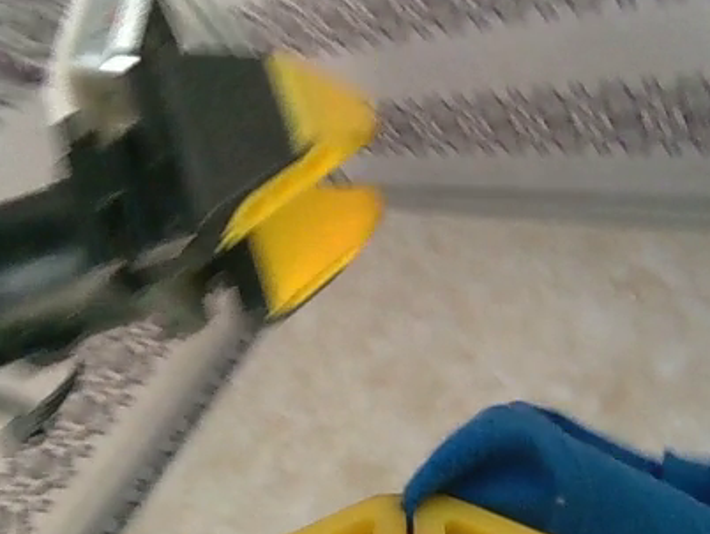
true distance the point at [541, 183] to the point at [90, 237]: 0.510 metres
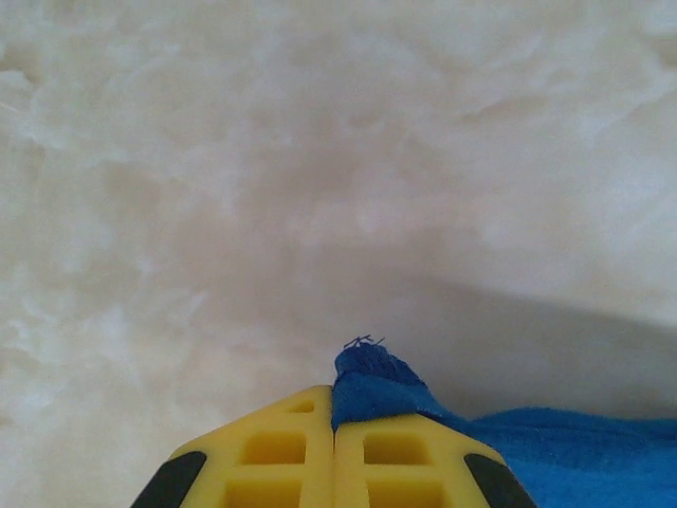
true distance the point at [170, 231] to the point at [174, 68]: 0.052 metres
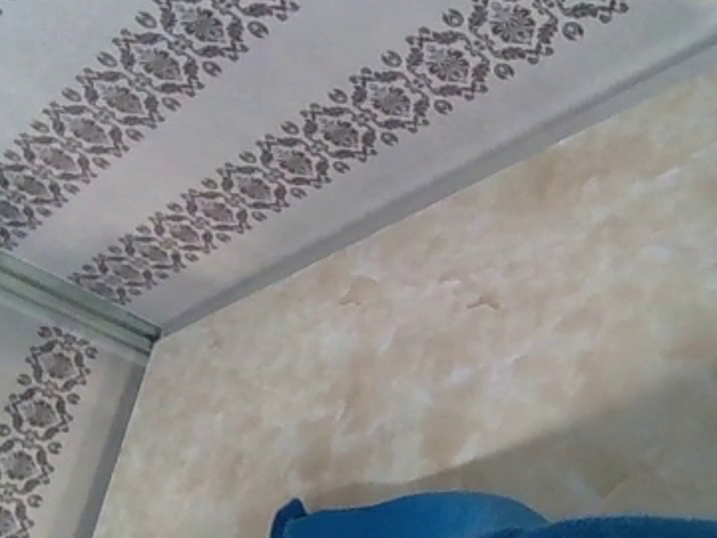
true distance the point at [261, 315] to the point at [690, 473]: 0.484 metres
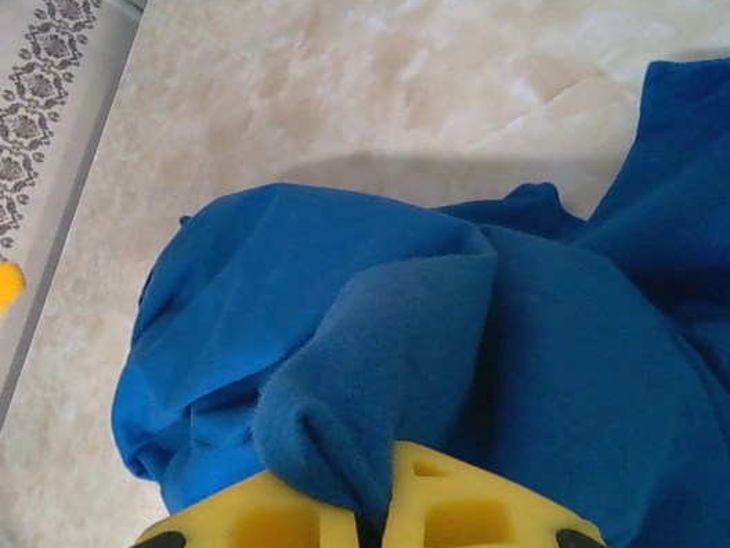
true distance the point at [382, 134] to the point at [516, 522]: 0.317 metres
